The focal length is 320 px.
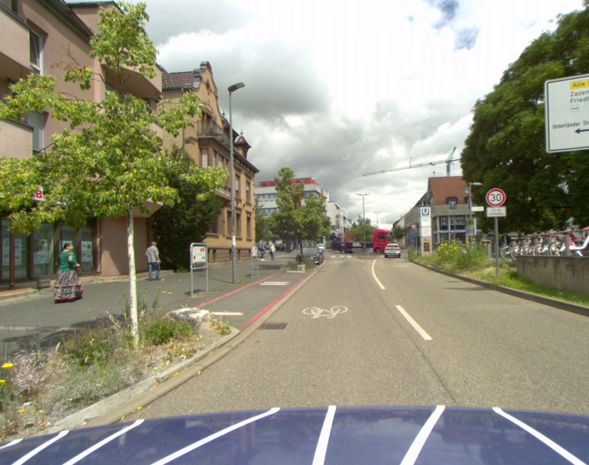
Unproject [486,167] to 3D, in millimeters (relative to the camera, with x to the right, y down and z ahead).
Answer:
(15146, -5082, 23692)

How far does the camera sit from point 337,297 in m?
9.98

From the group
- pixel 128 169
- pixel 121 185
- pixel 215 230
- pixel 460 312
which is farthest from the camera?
pixel 215 230

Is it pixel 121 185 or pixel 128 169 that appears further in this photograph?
pixel 128 169

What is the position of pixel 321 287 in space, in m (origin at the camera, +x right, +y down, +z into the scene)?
(1.20, 2.25, 12.99)

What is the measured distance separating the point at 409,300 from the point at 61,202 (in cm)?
808

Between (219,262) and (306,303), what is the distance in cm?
1533

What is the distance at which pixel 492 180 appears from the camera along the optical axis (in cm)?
2109

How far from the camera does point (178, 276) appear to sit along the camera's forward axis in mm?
17378

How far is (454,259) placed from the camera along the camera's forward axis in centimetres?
1456

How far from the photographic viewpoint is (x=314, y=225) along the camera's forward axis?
2082 centimetres

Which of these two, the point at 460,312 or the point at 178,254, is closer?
the point at 460,312

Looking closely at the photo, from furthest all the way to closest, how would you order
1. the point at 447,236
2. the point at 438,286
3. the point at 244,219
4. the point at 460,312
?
1. the point at 447,236
2. the point at 244,219
3. the point at 438,286
4. the point at 460,312

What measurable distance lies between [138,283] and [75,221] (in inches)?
431

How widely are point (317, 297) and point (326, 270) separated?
420 inches

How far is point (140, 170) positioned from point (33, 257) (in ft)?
33.1

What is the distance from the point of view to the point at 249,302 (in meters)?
9.70

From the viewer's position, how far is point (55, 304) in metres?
9.01

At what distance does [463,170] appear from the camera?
97.7 ft

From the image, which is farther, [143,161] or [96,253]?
[96,253]

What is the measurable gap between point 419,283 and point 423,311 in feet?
18.0

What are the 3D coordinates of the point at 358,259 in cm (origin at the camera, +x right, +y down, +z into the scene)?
(696, 290, 3328)

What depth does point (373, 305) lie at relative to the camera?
8543 millimetres
